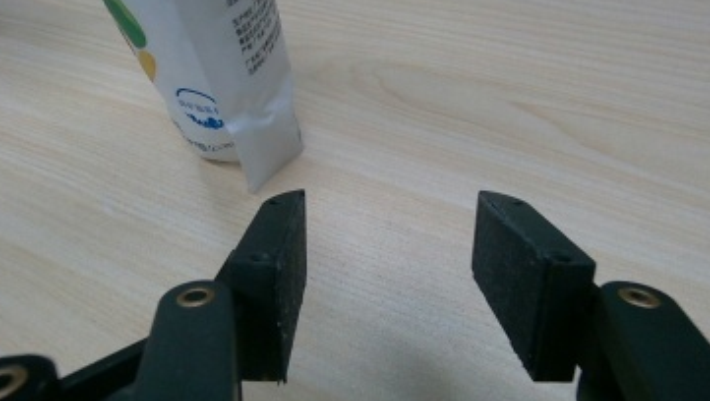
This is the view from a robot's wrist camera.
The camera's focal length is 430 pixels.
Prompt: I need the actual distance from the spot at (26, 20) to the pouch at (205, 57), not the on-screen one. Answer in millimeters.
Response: 229 millimeters

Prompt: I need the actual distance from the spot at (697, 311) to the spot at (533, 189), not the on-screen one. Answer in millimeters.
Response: 64 millimeters

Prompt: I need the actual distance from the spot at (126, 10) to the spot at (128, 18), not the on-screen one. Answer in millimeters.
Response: 3 millimeters

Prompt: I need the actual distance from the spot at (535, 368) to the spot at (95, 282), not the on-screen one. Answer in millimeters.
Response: 142 millimeters

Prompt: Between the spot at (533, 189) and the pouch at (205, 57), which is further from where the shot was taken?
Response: the spot at (533, 189)

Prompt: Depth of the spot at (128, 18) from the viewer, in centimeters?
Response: 11.9 centimeters

